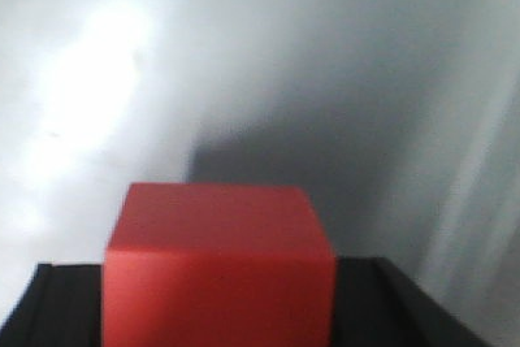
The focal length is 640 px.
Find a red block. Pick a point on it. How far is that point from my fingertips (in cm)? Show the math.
Where the fingertips would meet: at (213, 290), depth ≈ 12.0 cm
Red block: at (220, 270), depth ≈ 8.9 cm
Ahead = object depth - fingertip depth = 8.9 - 12.0 = -3.1 cm
Right of the fingertips ≈ 0.1 cm
Down from the fingertips ≈ -1.1 cm
Distance = √(ahead² + right² + down²) = √((-3.1)² + 0.1² + (-1.1)²) = 3.3 cm
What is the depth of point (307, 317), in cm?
9.1
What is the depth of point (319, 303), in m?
0.09
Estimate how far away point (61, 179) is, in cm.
19.0
